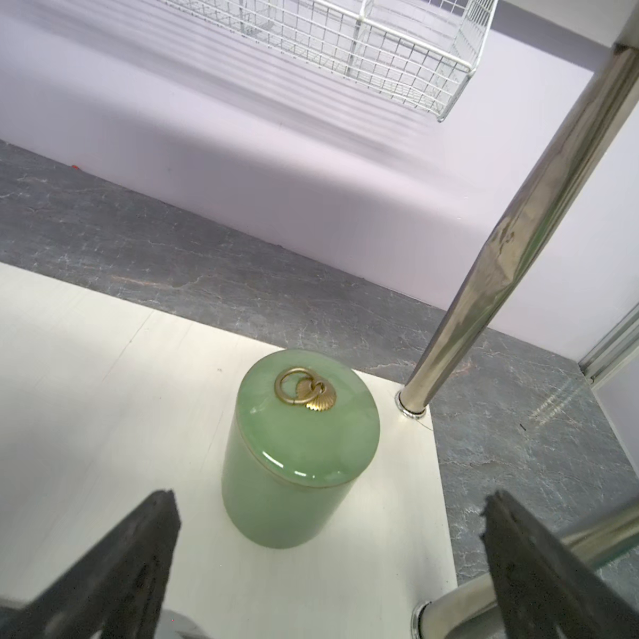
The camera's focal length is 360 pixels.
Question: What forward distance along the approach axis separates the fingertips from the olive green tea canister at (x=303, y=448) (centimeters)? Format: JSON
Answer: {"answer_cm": 6}

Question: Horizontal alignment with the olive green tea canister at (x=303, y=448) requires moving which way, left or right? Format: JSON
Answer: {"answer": "left"}

